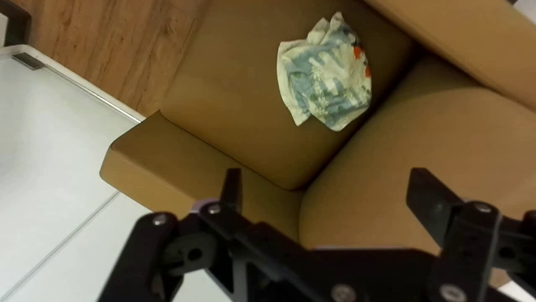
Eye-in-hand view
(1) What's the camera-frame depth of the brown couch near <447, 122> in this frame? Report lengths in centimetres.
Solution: The brown couch near <447, 122> sits about 55.7 cm away.
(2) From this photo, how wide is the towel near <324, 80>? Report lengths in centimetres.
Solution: I'd estimate 22.6 cm.
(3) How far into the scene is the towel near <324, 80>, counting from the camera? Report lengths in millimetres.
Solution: 737 mm.
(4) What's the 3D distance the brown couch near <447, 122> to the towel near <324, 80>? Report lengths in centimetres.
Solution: ~28.7 cm
